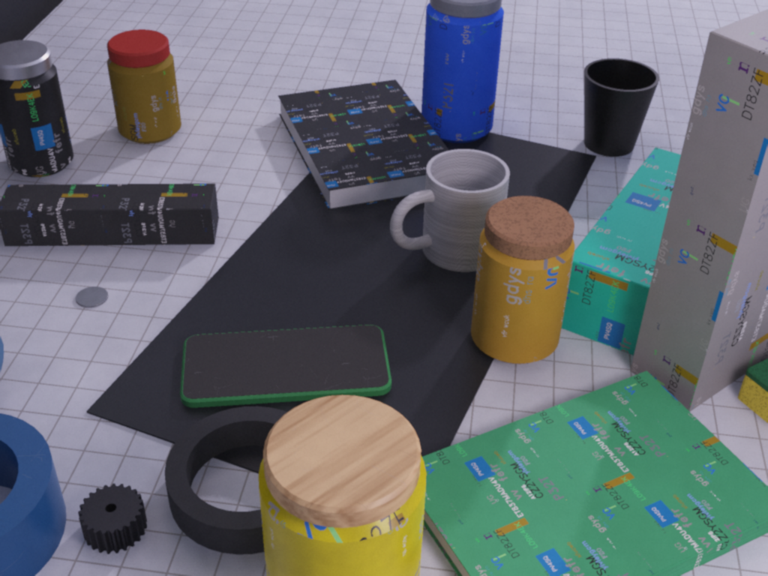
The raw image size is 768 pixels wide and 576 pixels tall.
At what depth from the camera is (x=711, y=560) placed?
60.8 centimetres

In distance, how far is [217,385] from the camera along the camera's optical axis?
2.317 feet

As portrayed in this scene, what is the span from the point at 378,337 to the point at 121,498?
22.8cm

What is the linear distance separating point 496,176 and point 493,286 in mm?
160

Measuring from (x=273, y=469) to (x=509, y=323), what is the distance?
0.884 feet

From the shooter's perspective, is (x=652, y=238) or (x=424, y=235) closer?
(x=652, y=238)

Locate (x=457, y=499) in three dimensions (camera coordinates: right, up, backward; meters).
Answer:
(0.046, -0.132, -0.620)

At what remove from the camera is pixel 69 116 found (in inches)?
40.58

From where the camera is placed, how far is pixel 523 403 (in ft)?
2.335

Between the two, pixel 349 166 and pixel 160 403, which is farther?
pixel 349 166

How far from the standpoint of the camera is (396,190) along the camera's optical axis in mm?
912

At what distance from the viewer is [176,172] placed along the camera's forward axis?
94.8cm

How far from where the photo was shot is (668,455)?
2.139 ft

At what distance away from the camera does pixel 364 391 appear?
0.706 m

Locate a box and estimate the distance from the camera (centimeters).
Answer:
[109,214], 83.3 centimeters

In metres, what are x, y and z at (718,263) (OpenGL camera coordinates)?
(0.214, 0.016, -0.634)

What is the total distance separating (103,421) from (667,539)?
382 mm

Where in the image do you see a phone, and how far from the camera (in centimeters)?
(283, 365), 72.4 centimeters

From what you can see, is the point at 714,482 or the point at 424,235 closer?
the point at 714,482
